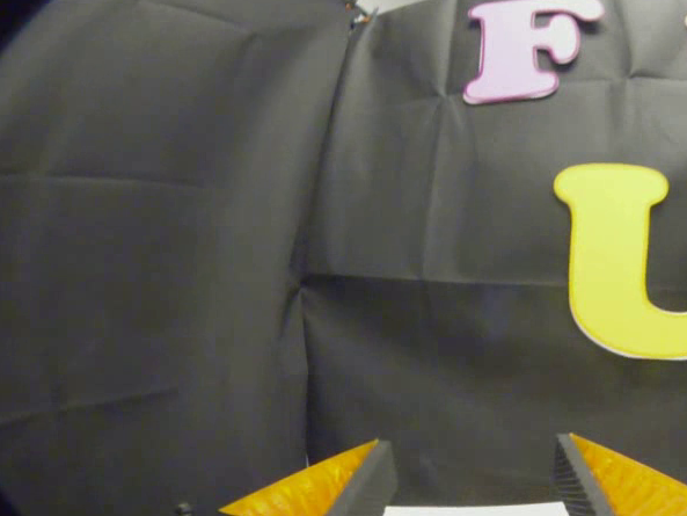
1. Is the camera closer to the point at (574,206) than to the point at (207,165)? Return a boolean.
true
2. camera to the point at (535,333) distance pls
Answer in millimeters.
507 millimetres
3. Tell me the distance from the viewpoint to the point at (649,302). Answer in millimeters.
391 millimetres
